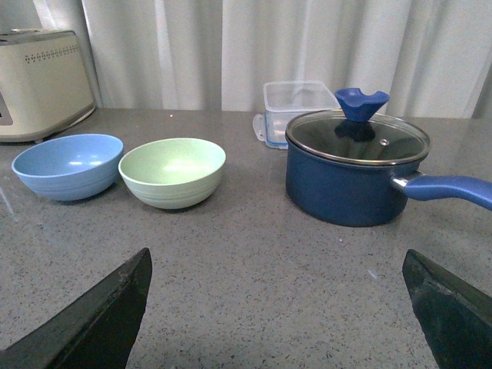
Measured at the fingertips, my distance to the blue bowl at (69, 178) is 34.3 centimetres.
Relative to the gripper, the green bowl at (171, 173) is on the left.
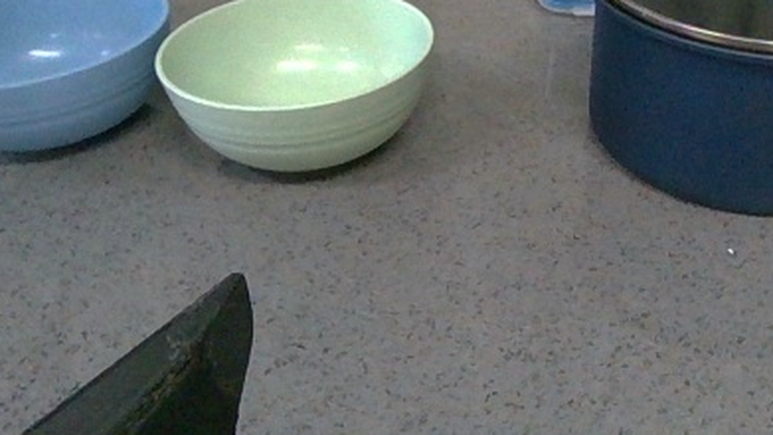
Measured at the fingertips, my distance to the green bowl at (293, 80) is 36.8 centimetres.
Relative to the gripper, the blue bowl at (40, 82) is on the left.
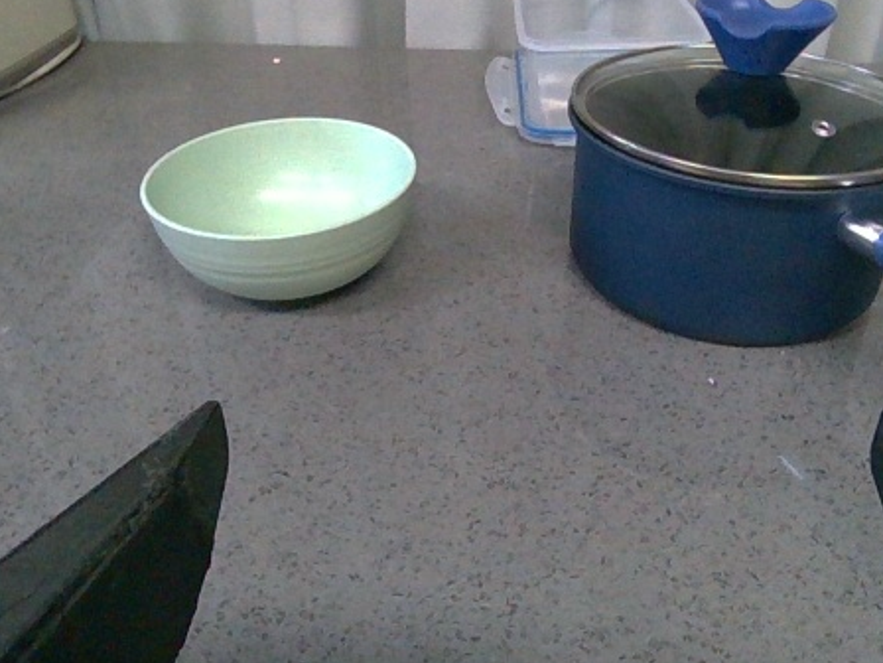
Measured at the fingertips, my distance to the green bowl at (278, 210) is 36.9 centimetres.
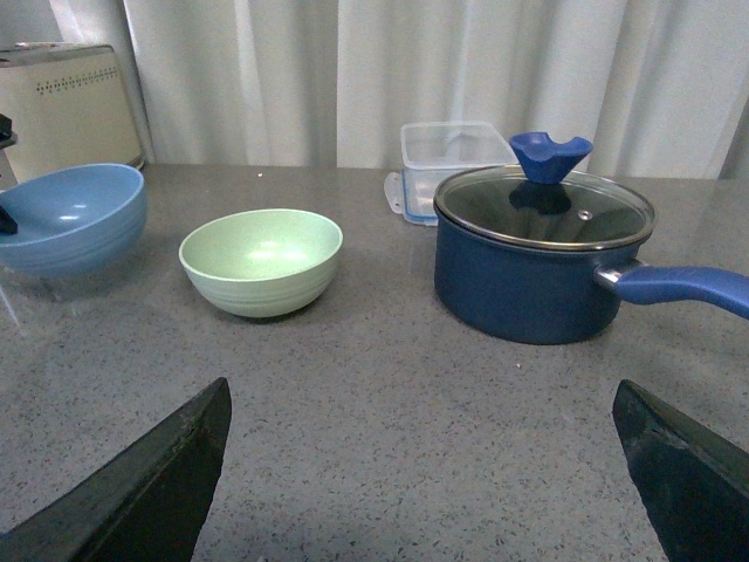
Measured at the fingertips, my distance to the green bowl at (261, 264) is 36.7 centimetres.
